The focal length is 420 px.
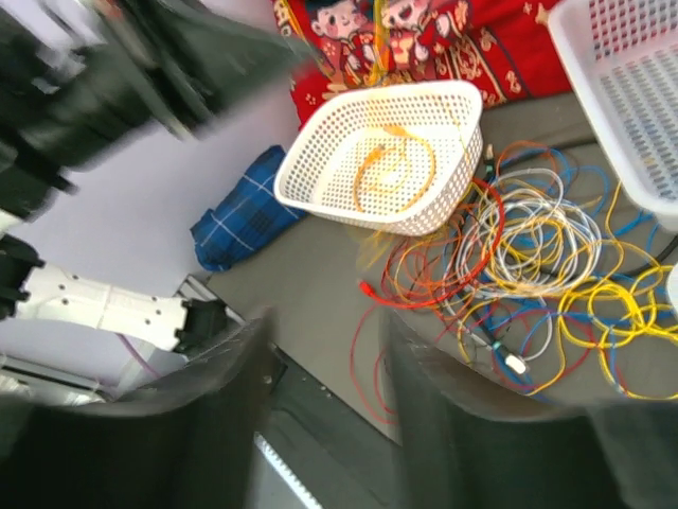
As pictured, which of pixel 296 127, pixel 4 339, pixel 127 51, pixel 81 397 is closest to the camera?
pixel 127 51

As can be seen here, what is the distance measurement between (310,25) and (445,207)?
1.499ft

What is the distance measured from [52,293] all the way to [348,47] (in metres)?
0.593

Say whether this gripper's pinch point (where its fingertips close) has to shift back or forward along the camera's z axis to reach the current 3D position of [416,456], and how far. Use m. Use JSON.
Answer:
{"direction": "back", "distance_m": 0.052}

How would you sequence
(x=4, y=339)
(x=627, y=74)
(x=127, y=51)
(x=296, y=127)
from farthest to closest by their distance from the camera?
(x=296, y=127), (x=4, y=339), (x=627, y=74), (x=127, y=51)

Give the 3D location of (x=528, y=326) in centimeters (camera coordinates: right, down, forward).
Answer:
(21.7, 7.8, 47.3)

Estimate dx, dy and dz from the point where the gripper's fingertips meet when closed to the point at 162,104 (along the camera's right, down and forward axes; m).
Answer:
(-0.104, -0.113, 0.102)

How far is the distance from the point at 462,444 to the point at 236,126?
0.925 metres

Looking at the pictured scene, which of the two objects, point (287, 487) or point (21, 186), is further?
point (287, 487)

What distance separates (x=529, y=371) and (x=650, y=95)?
14.69 inches

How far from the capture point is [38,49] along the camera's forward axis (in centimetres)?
26.4

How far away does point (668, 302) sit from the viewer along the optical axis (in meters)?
0.409

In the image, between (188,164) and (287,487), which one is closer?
(287,487)

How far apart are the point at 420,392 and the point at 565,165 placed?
544mm

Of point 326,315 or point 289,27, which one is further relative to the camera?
point 289,27

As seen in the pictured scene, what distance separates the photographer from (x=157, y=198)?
2.745ft

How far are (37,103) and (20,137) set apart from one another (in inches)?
1.17

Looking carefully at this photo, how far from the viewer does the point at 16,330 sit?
0.737 metres

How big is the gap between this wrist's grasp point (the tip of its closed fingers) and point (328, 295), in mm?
523

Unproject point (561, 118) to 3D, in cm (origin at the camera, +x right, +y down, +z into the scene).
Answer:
(31.3, -19.6, 57.6)

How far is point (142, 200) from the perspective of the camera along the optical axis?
0.820m

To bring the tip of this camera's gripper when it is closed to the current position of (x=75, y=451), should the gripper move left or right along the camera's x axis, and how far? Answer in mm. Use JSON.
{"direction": "left", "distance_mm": 23}

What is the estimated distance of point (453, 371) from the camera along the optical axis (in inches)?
3.51

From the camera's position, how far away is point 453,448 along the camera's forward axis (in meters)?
0.069

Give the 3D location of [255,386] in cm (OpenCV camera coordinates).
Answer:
(-2.4, 3.7, 11.8)

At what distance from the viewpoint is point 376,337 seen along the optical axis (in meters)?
0.584

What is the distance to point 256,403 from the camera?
0.119 meters
